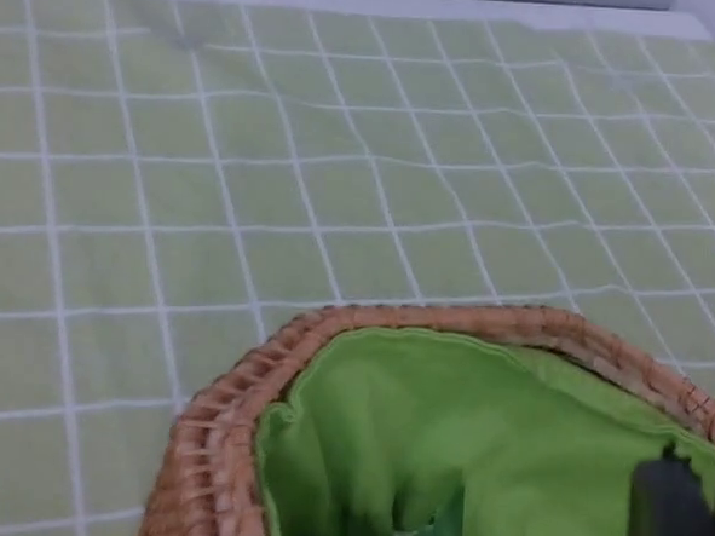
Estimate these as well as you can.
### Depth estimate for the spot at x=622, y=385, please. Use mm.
It's 332 millimeters away.

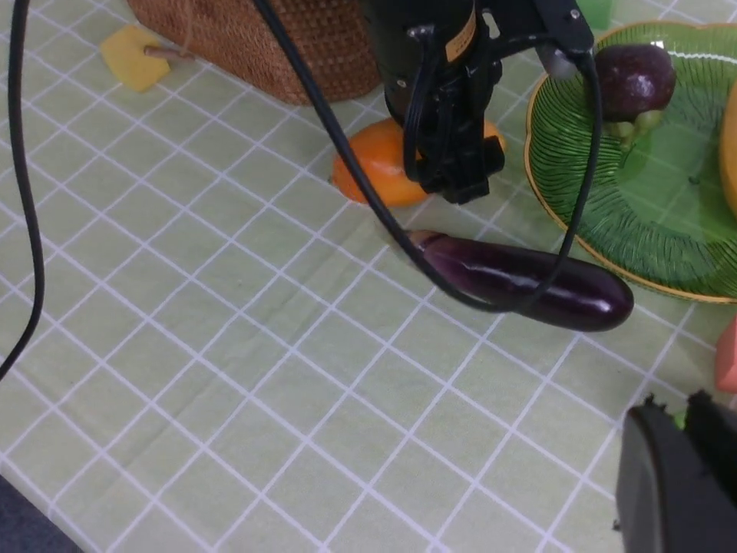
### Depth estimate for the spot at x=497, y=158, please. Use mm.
It's 417 millimeters away.

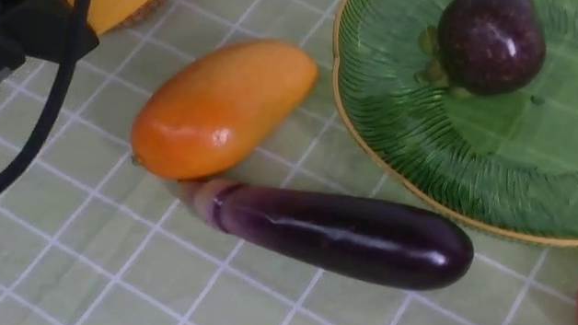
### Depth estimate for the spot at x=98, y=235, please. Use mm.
It's 482 millimeters away.

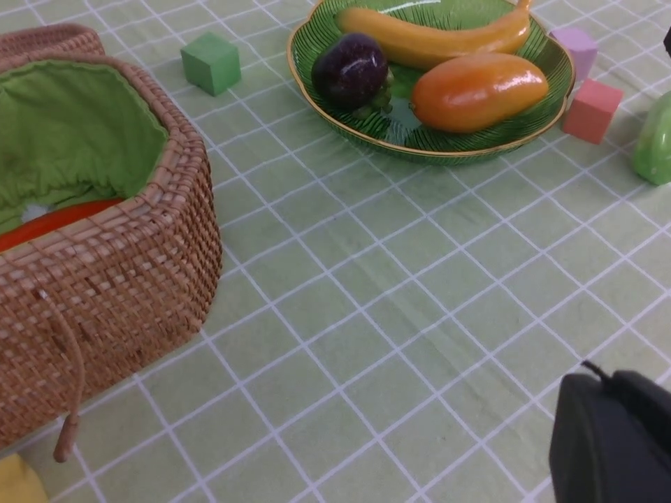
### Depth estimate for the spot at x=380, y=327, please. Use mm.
It's 436 millimeters away.

